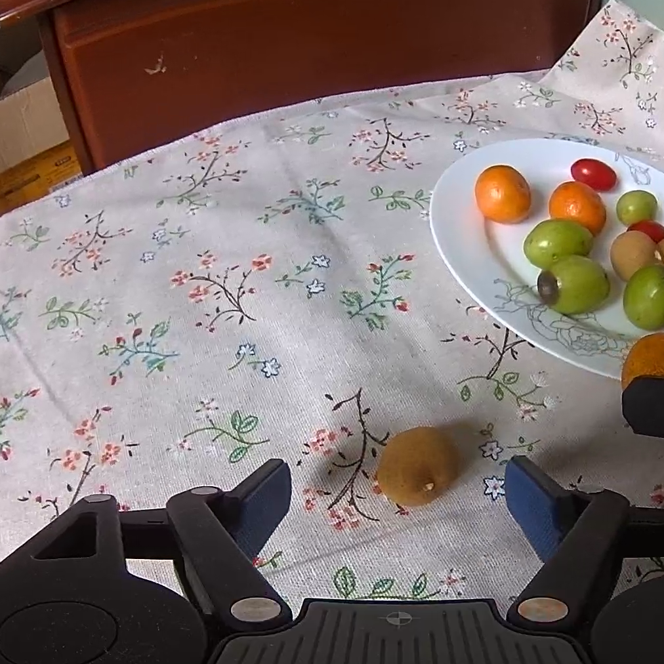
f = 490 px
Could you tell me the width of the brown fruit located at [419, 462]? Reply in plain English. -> To fit around the brown fruit located at [419, 462], the fingers should spread 1.1 inches.
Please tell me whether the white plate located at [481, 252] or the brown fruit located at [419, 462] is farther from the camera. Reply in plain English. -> Between the white plate located at [481, 252] and the brown fruit located at [419, 462], the one lying at greater depth is the white plate.
